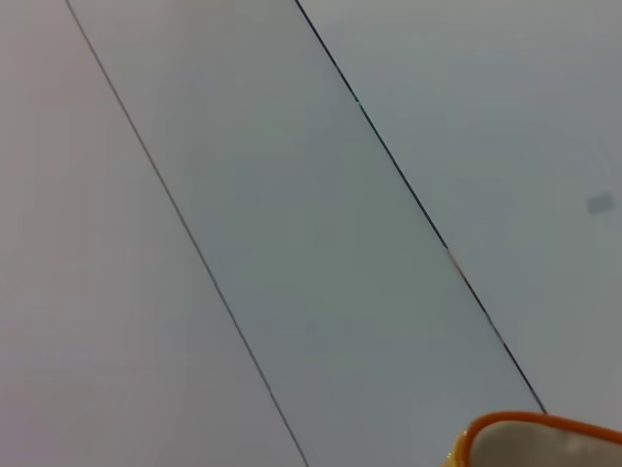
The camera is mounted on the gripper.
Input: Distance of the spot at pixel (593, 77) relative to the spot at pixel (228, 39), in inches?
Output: Approximately 15 in
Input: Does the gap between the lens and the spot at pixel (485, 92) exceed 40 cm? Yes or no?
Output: Yes
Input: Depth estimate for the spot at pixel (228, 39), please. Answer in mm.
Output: Approximately 721 mm
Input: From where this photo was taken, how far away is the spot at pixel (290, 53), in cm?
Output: Approximately 76 cm
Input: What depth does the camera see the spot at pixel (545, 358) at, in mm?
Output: Approximately 758 mm
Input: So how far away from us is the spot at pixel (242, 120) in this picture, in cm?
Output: Approximately 69 cm
